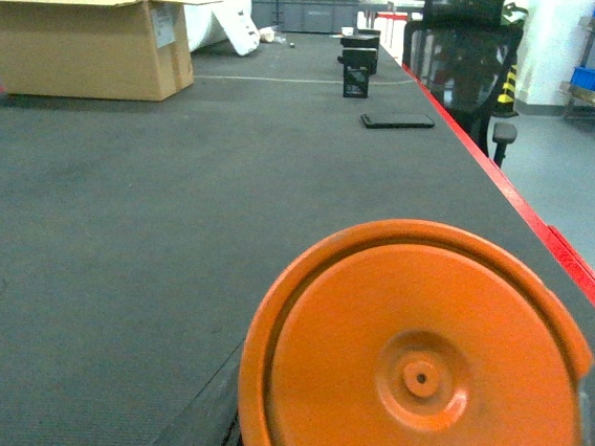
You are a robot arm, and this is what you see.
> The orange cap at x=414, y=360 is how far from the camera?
6.6 centimeters.
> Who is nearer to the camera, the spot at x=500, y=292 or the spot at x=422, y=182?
The spot at x=500, y=292.
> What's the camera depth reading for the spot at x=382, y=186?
72.0 centimeters.
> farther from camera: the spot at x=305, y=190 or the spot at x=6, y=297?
The spot at x=305, y=190.
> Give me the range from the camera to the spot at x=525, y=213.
64.5 centimeters.
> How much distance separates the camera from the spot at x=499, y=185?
73.0 centimeters.
